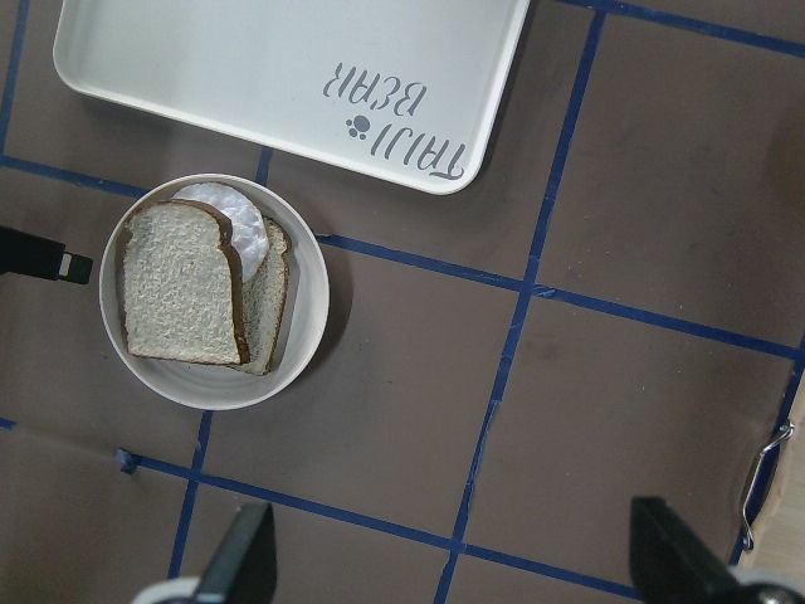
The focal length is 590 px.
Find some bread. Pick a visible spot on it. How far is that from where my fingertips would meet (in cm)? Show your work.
Where the fingertips would meet: pixel (448, 512), depth ≈ 16.0 cm
Bread: pixel (183, 290), depth ≈ 48.0 cm
Forward = object depth − fingertip depth = 48.0 − 16.0 = 32.0 cm
Right of the fingertips ≈ -19.4 cm
Down from the fingertips ≈ -6.8 cm
Total distance = √(forward² + right² + down²) = √(32.0² + (-19.4)² + (-6.8)²) = 38.0 cm
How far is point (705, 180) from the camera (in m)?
0.478
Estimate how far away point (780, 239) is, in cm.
47.8
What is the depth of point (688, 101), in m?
0.473
